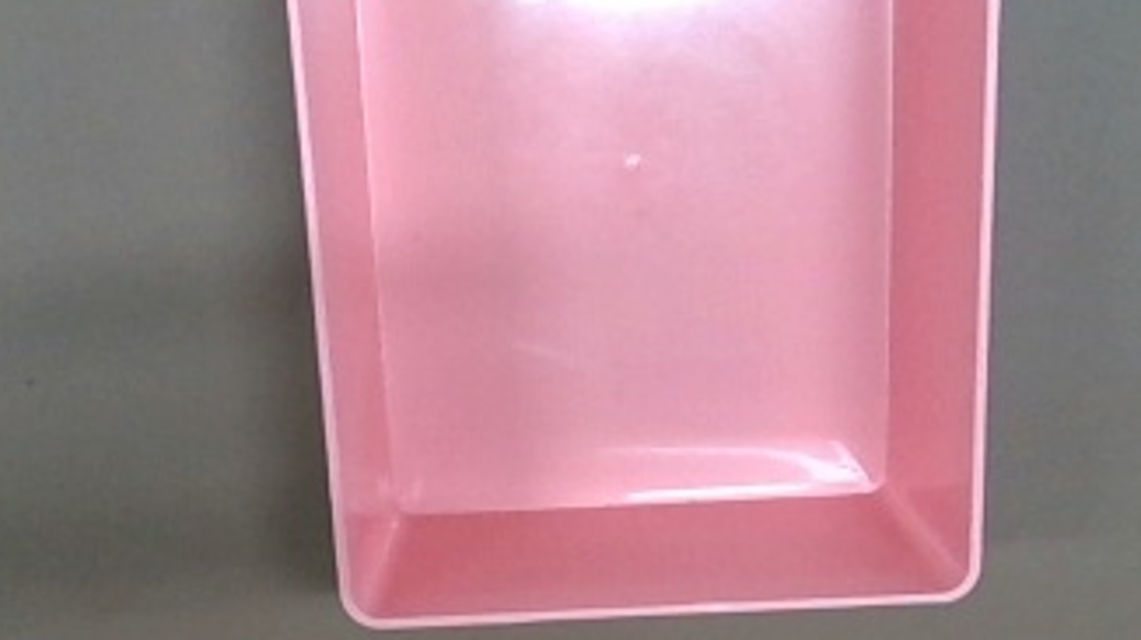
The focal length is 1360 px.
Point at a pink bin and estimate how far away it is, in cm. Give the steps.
Location: (323, 159)
Endpoints: (303, 173), (992, 135)
Size in the image = √((992 − 303)² + (173 − 135)²) = 690 px
True size ≈ 24.2 cm
Depth = focal length × true size ÷ size in the image = 1360 × 24.2 ÷ 690 = 47.7 cm
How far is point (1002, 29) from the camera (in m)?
0.548
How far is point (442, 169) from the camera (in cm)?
56.8
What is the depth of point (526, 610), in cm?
51.7
